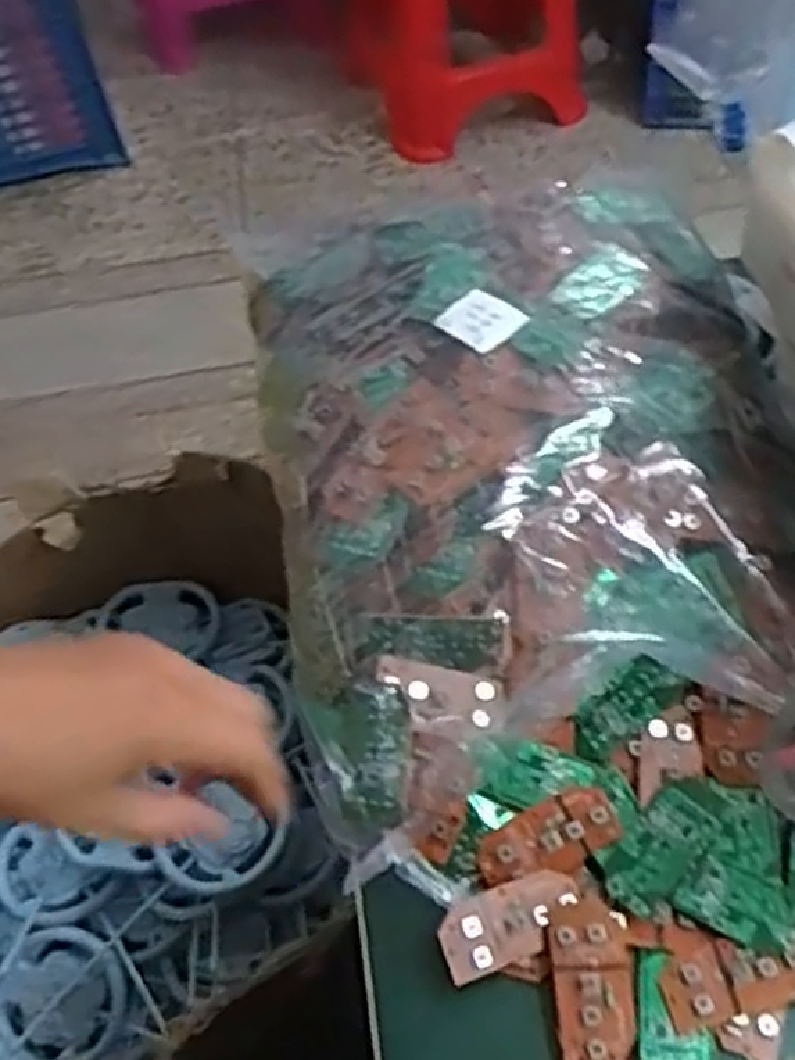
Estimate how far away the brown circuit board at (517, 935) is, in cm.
42.4
